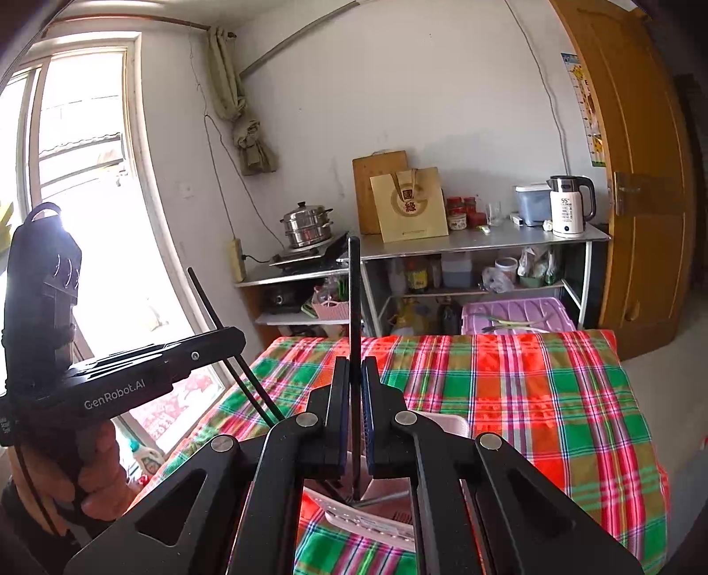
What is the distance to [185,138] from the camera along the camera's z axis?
1054 millimetres

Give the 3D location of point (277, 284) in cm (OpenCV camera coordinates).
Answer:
(-43.1, -7.1, 153.5)

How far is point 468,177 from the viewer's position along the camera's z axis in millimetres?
1231

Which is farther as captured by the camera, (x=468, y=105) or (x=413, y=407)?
(x=468, y=105)

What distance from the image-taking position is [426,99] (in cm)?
111.6

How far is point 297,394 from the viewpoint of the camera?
48.2 centimetres

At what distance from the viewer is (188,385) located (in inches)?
68.12

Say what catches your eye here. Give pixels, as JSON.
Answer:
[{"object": "basket", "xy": [367, 522]}]

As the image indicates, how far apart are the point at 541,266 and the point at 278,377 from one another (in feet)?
4.33

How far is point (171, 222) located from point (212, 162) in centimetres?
42.6

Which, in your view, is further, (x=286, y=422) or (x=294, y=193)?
(x=294, y=193)

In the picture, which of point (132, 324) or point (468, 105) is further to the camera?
point (132, 324)

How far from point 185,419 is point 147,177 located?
1418 millimetres

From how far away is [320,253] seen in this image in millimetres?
1223

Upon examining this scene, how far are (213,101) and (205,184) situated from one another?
1.851 feet

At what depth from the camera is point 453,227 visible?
1.22m

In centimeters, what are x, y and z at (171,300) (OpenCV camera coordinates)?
(-95.8, 1.6, 121.7)

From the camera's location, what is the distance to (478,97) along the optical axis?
1.01m
